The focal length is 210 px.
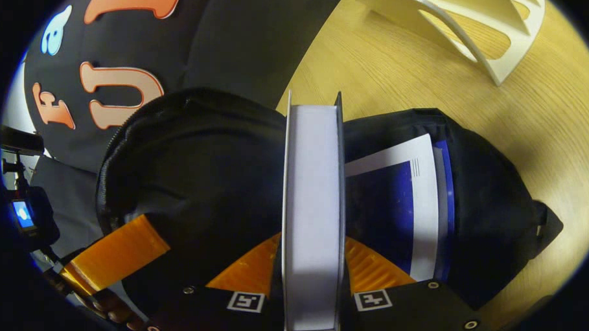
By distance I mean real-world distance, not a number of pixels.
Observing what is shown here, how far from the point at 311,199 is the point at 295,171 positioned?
0.02m

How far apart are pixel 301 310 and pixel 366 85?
1.079 feet

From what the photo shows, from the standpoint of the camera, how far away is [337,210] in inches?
4.83

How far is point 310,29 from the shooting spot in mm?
432

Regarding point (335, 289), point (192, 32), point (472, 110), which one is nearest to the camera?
point (335, 289)

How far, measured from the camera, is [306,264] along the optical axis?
0.11m

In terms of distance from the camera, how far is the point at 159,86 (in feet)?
1.48

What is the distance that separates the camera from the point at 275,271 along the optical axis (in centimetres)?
10.4

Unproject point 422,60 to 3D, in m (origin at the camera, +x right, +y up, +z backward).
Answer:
(0.157, 0.146, -0.189)

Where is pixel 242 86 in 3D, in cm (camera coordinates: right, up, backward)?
(-15.3, 25.8, -55.0)

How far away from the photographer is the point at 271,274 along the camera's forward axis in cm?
10.0

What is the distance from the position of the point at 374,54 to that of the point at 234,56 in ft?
1.17

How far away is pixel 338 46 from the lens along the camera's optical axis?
1.196ft

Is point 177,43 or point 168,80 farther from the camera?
point 168,80

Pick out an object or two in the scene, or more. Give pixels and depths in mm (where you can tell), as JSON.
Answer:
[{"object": "open schoolbag", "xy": [199, 176]}, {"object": "white book", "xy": [313, 202], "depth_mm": 124}]

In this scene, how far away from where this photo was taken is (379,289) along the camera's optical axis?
70 mm

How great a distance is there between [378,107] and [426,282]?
259mm
